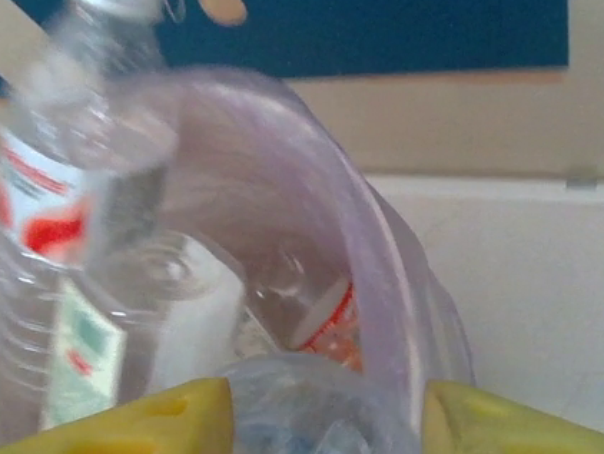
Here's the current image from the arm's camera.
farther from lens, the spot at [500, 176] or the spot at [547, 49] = spot at [500, 176]
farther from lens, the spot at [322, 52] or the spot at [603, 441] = spot at [322, 52]
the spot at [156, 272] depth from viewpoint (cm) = 23.6
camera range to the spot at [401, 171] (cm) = 54.6
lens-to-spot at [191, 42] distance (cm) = 44.6
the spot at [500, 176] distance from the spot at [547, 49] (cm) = 16.7
